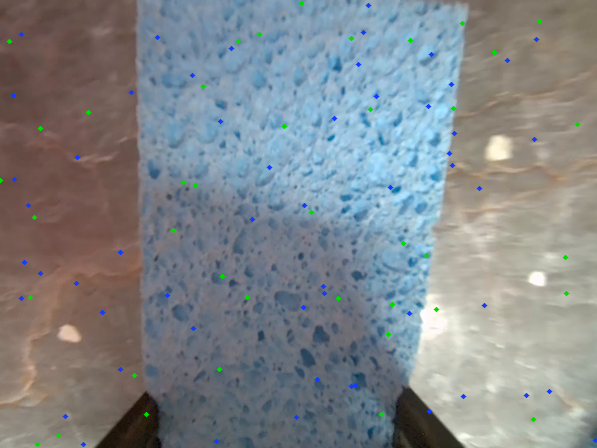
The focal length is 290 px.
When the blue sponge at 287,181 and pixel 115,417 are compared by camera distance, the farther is pixel 115,417.
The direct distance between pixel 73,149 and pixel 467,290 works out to 5 inches.
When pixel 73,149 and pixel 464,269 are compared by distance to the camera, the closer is pixel 73,149.
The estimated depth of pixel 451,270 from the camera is 4 inches.
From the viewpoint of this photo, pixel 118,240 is 3 inches away.
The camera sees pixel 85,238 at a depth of 3 inches.
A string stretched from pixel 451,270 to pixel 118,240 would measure 4 inches.
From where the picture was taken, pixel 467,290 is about 4 inches away.
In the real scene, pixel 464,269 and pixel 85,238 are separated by 5 inches, point to point.
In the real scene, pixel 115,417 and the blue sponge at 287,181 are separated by 4 inches, point to point.
